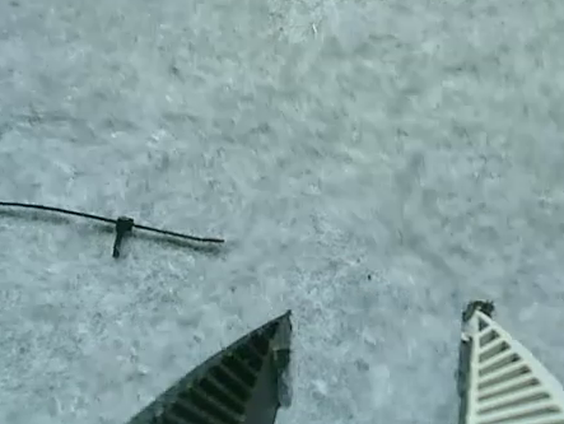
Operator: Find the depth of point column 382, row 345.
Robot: 17.2 centimeters
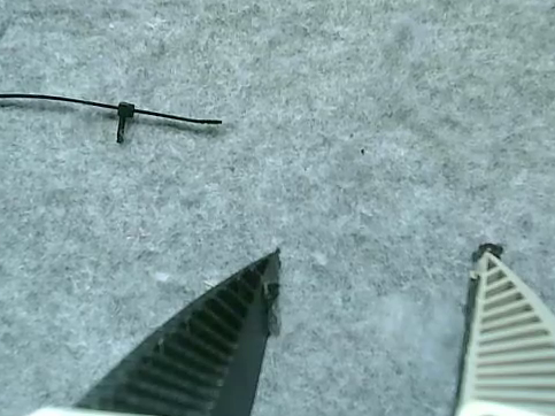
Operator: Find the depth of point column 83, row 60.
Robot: 18.9 centimeters
